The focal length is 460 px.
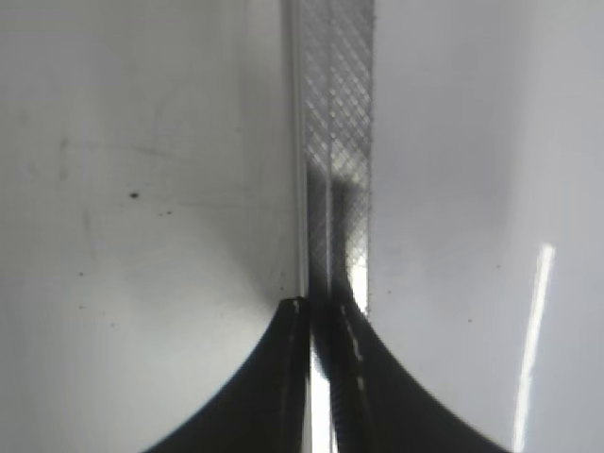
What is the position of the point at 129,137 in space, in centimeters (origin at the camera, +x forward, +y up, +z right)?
(11.1, 1.8, -4.1)

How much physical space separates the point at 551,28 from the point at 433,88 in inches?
1.22

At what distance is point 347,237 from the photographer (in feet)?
0.390

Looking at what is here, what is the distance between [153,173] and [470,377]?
4.26 inches

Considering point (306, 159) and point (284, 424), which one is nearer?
point (284, 424)

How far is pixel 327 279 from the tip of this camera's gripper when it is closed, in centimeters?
1.8

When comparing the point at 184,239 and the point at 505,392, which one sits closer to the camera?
the point at 184,239

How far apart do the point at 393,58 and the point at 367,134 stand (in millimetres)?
18

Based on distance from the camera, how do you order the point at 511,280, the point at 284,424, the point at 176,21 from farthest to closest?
the point at 511,280
the point at 176,21
the point at 284,424

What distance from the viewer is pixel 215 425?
0.221 feet

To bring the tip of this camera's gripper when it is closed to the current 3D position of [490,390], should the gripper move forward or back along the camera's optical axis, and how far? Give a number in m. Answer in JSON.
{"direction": "forward", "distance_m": 0.023}

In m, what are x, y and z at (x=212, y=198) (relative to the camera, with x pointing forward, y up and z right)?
(0.116, 0.003, -0.022)

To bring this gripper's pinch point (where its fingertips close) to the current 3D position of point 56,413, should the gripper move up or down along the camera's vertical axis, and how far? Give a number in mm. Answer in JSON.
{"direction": "down", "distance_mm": 22}

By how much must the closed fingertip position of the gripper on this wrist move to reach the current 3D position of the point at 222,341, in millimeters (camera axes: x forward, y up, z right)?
(9, -1, -25)

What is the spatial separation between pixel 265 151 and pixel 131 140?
0.032 meters

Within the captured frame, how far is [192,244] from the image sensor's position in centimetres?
11.9

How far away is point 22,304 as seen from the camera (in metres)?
0.121

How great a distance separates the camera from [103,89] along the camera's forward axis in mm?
107

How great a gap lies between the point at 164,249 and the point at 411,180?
0.215ft

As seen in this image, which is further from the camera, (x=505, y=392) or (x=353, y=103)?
(x=505, y=392)

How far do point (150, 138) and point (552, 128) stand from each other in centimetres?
10.1

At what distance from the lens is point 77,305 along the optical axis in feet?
0.398

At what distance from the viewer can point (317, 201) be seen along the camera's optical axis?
11.5 centimetres

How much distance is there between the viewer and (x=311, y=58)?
0.105m

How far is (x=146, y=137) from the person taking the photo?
11.2 centimetres

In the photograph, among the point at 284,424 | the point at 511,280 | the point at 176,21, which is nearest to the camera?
the point at 284,424

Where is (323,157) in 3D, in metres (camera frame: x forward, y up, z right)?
(0.112, 0.013, 0.005)
